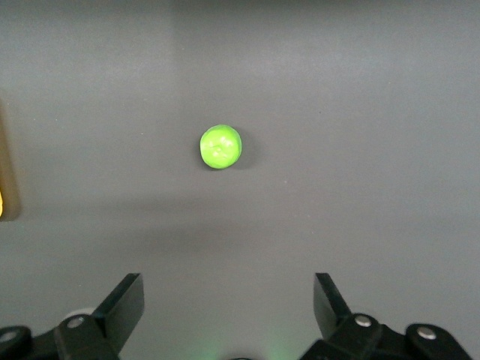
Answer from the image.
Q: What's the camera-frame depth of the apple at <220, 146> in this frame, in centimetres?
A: 49.4
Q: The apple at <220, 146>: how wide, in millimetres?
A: 73
